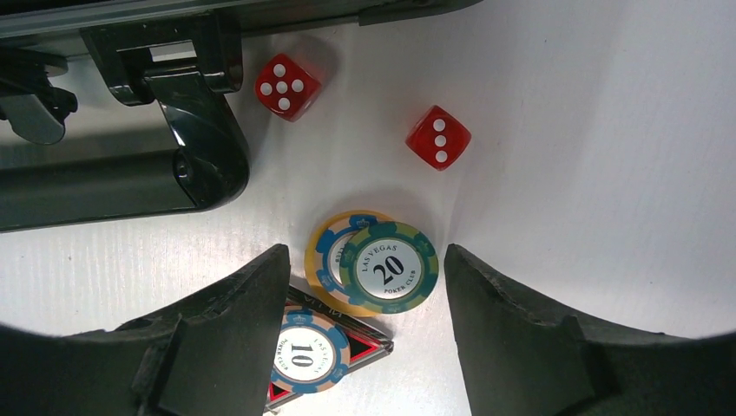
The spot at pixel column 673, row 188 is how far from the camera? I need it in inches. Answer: About 5.8in
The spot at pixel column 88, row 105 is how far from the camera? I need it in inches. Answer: About 5.7in
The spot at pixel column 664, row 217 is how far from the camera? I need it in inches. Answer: About 5.9in
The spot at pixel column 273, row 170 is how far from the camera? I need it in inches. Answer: About 5.9in
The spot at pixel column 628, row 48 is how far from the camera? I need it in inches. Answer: About 5.3in
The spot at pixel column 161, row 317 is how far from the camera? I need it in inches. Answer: About 3.0in
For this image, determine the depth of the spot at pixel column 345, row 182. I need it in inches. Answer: About 6.0in
